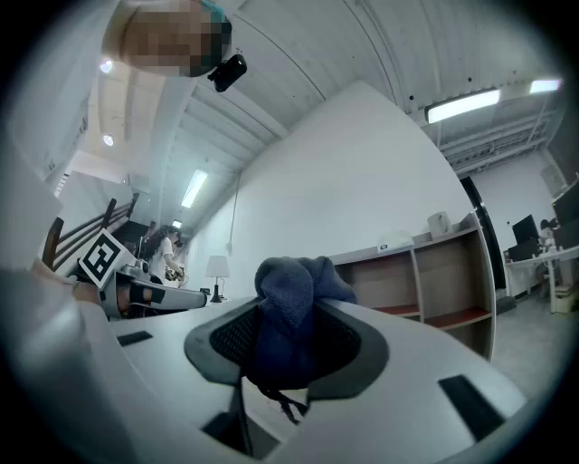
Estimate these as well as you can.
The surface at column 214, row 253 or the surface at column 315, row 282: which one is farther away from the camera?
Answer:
The surface at column 214, row 253.
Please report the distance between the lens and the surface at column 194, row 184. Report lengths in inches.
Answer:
Approx. 76.1 inches.
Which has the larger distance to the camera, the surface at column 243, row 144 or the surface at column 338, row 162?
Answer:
The surface at column 243, row 144.
